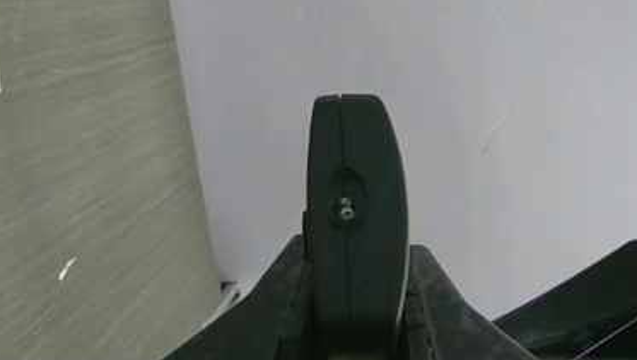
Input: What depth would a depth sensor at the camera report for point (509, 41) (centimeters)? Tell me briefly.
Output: The picture puts point (509, 41) at a depth of 76.1 centimetres.
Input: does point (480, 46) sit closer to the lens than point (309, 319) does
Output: Nope
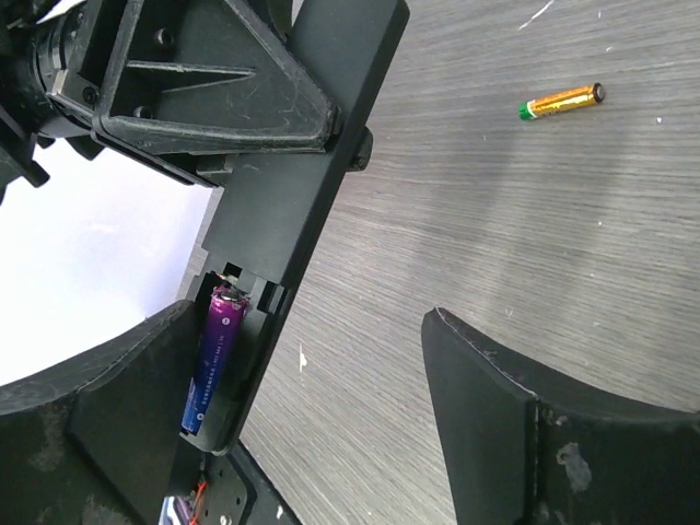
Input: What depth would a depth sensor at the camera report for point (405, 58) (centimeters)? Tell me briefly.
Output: The picture puts point (405, 58) at a depth of 38.8 centimetres.
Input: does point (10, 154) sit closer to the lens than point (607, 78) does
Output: Yep
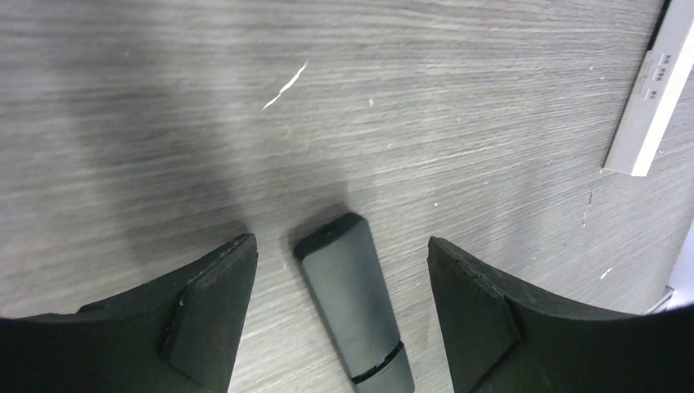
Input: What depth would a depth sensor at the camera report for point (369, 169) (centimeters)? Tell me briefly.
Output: The picture puts point (369, 169) at a depth of 17.4 centimetres.
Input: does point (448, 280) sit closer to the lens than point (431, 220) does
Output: Yep
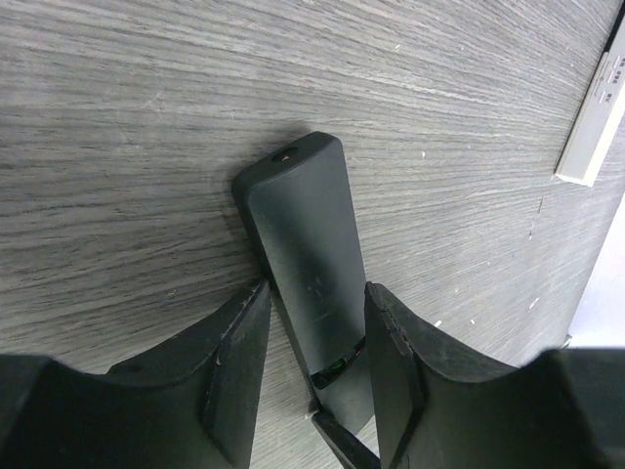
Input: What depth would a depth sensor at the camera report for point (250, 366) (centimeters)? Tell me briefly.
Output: The picture puts point (250, 366) at a depth of 11.0 centimetres.
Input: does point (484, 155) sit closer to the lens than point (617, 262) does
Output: Yep
